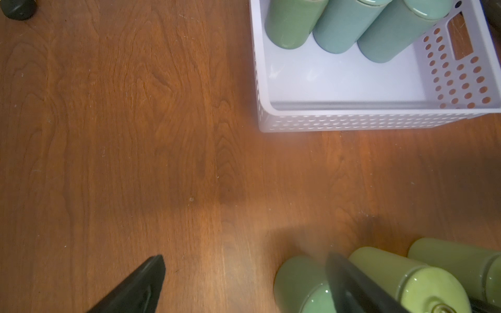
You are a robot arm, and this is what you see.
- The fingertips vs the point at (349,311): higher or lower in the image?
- higher
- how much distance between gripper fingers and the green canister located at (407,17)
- roughly 35.6 centimeters
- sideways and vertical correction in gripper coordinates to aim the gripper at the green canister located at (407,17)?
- right 22.3 centimeters / up 14.3 centimeters
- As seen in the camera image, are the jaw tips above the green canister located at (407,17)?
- no
